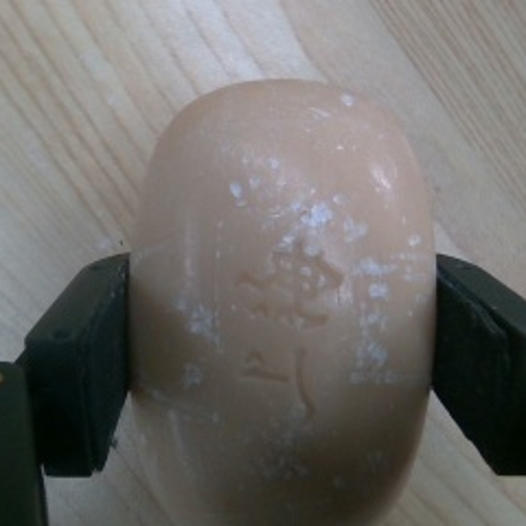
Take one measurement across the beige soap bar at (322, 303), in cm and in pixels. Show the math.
True span: about 5.2 cm
Edges: (130, 303), (432, 303)
Span in pixels = 432 - 130 = 302 px
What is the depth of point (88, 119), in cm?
11.6
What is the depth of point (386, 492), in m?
0.081
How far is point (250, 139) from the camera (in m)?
0.076
